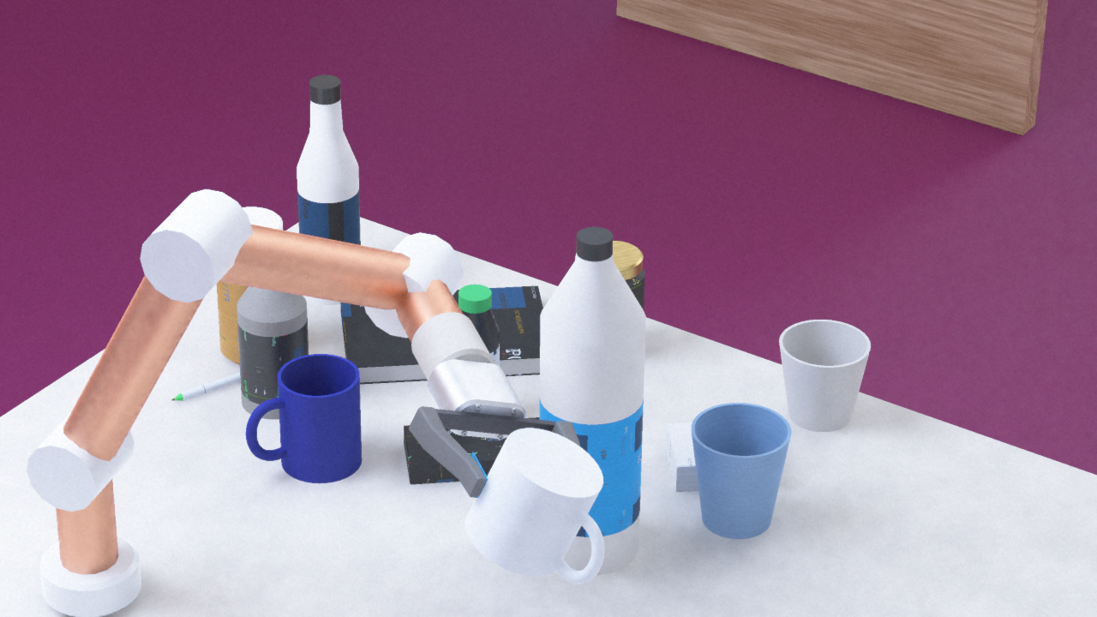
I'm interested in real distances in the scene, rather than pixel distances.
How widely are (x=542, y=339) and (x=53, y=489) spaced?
16.59 inches

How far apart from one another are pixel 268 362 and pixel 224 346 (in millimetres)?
120

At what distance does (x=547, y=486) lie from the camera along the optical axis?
2273 millimetres

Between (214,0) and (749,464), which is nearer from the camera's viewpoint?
(749,464)

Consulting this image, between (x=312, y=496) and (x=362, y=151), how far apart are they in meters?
1.930

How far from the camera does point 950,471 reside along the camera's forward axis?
2.719 meters

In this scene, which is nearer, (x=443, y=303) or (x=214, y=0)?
(x=443, y=303)

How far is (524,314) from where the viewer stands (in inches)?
114.60

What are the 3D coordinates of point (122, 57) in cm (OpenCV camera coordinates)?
(-68.5, -40.4, 482.5)

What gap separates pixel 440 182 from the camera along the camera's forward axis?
4.477 m

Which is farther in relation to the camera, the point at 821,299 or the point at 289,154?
the point at 289,154

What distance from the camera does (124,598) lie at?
8.273 ft

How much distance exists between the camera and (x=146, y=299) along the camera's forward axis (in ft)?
7.690

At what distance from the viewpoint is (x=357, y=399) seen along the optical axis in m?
2.678

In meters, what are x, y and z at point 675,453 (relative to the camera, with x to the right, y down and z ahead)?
(0.114, 0.130, 2.690)

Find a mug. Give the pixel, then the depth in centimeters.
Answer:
(537, 506), 227.7 centimeters

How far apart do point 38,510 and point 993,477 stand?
2.809 ft

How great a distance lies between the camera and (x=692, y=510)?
2.663m
